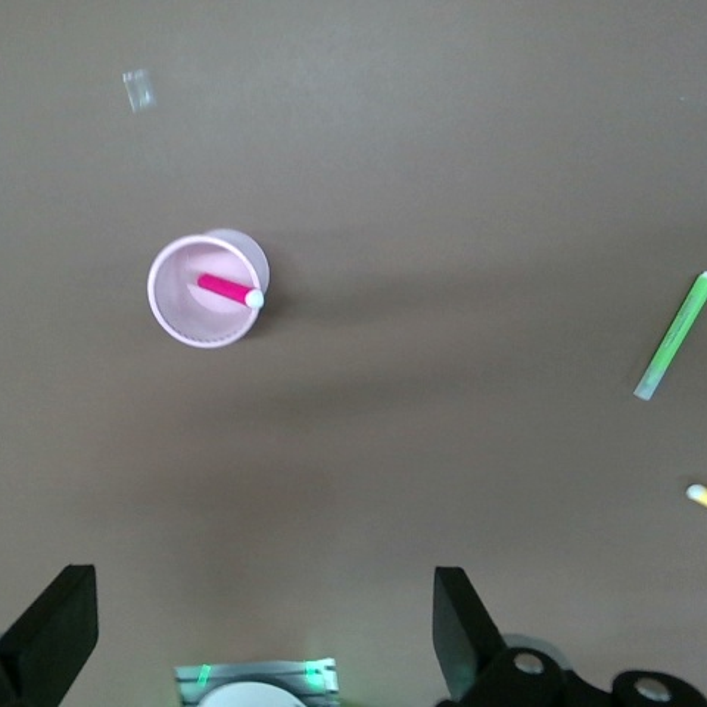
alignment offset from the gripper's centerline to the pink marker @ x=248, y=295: Left by 1 inch and up by 3 inches.
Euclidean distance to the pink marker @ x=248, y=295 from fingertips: 12 inches.
